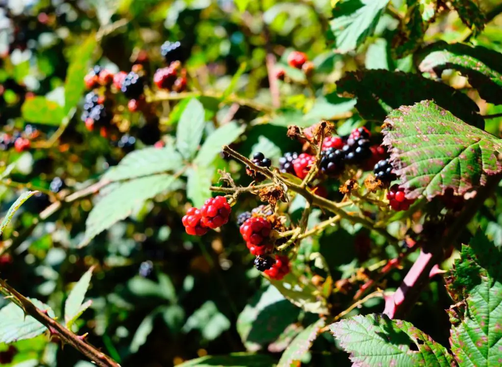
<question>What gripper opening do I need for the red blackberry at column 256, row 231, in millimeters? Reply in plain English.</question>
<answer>My estimate is 14 millimetres.</answer>
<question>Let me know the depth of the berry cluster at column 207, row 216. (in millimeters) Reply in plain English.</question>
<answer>Roughly 297 millimetres.</answer>
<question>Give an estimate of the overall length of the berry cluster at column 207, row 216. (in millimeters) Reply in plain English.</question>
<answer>Looks like 23 millimetres.</answer>
